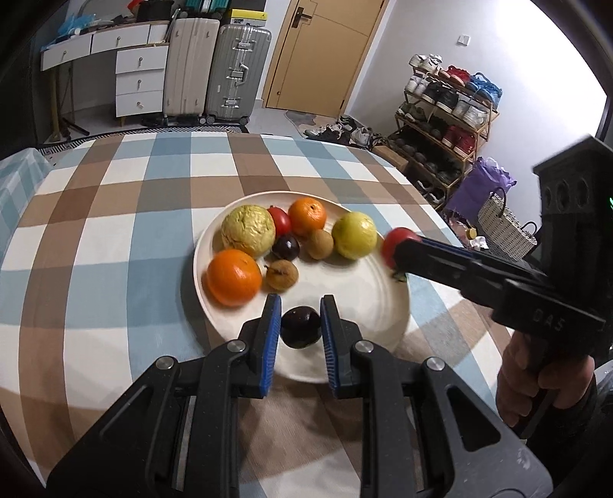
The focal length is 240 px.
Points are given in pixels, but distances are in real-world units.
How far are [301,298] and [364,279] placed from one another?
99 mm

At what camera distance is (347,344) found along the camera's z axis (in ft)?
0.28

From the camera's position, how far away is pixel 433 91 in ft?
4.97

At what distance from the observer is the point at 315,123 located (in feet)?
8.48

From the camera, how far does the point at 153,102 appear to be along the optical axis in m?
1.47

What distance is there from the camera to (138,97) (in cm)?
135.9

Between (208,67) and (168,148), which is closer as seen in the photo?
(168,148)

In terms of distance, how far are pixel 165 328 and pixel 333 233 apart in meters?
0.23

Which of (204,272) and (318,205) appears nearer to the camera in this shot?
(204,272)

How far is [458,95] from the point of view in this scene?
138.1 centimetres

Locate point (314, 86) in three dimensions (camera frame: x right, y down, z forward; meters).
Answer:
(0.171, -1.933, 2.504)

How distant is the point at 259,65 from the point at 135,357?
2170 mm

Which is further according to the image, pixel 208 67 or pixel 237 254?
pixel 208 67

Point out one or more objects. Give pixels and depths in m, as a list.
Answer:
- dark plum (301,326): 0.122 m
- shoe rack (448,126): 1.596 m
- cream plate (364,303): 0.284 m
- yellow-green guava (354,236): 0.294 m
- green custard apple (248,229): 0.243 m
- checked tablecloth (115,245): 0.230 m

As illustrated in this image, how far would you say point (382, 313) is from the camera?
272 millimetres

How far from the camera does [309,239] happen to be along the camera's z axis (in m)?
0.30

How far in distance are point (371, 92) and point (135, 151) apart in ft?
10.05

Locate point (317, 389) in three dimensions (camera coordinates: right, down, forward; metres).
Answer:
(0.016, 0.148, 0.201)
